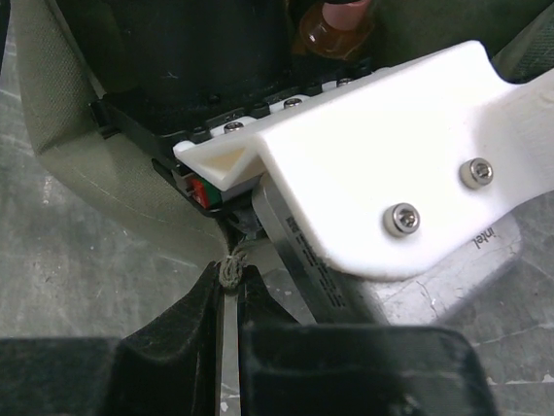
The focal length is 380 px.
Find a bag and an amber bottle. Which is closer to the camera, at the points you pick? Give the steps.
Bag: at (78, 140), depth ≈ 17.0 cm
Amber bottle: at (336, 23), depth ≈ 28.1 cm
Depths: 17.0 < 28.1
Closer: bag
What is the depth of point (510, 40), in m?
0.23
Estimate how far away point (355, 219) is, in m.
0.06
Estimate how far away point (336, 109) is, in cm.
6.8
